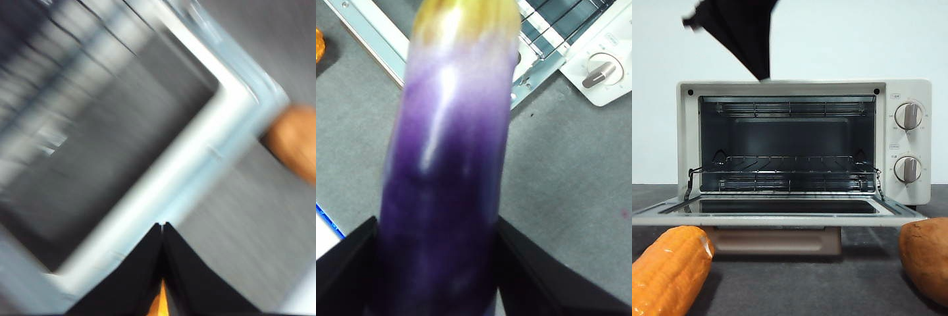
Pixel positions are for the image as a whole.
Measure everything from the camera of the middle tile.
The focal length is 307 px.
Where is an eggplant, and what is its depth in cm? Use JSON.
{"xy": [447, 138], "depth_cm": 8.8}
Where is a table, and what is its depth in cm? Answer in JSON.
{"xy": [563, 193], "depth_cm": 36.3}
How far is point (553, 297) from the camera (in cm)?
6.8
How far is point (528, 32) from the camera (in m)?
0.36
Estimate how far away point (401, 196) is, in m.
0.09
